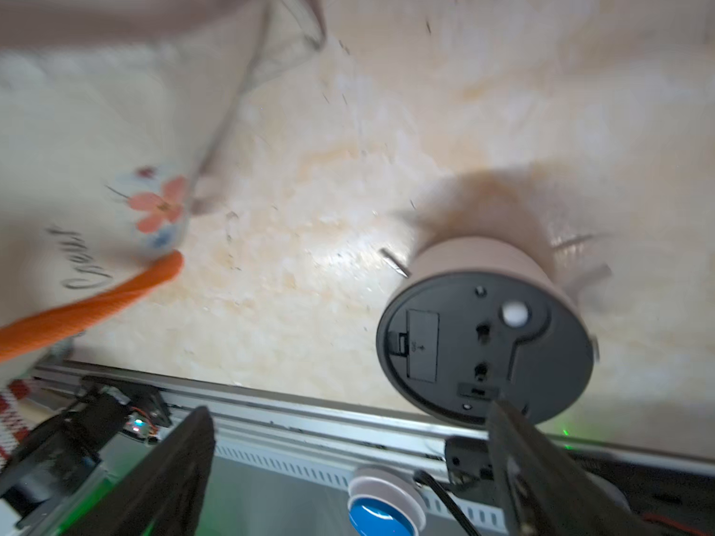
After mirroring the image left-to-right, on which side of the gripper, left or right, would the round alarm clock sit? Left.
From the middle of the image, which direction, right or left, should a sideways sweep go so that it meets the round alarm clock on its way to the border? Right.
